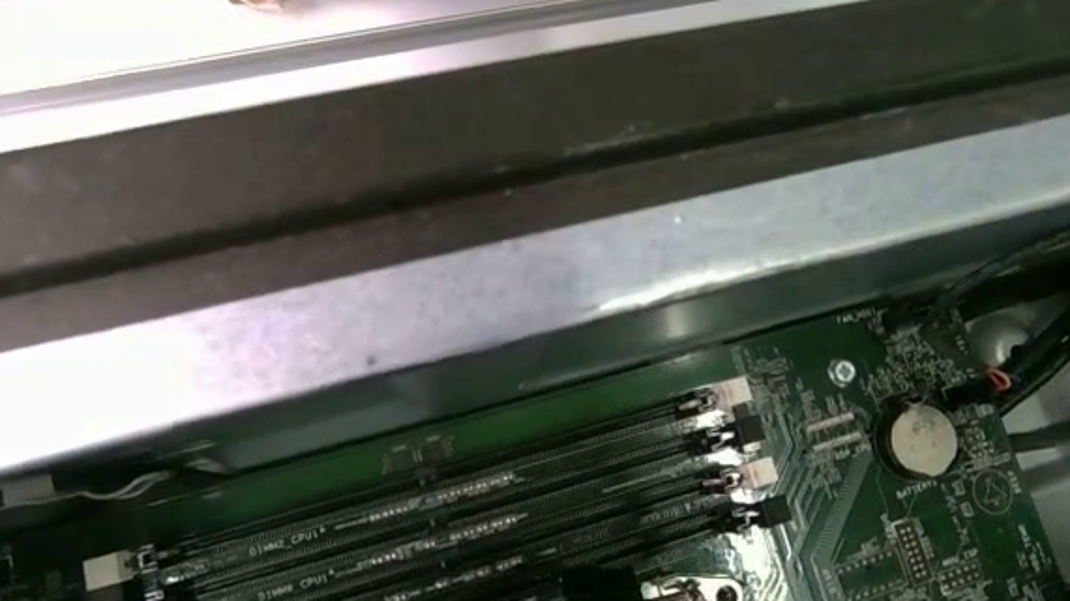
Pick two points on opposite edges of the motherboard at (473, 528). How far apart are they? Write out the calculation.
Real span: about 25.7 cm
Opposite edges: (48, 531), (1041, 526)
Span in the image = sqrt((1041 - 48)^2 + (531 - 526)^2) = 993 px
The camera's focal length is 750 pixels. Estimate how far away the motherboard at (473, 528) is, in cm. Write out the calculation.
Depth = focal length * real span / span in the image = 750 * 25.7 / 993 = 19.4 cm
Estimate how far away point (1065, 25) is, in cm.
5.7
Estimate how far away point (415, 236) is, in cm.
4.7
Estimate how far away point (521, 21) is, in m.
0.247
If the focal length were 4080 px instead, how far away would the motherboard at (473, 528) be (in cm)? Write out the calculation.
Depth = focal length * real span / span in the image = 4080 * 25.7 / 993 = 105.6 cm
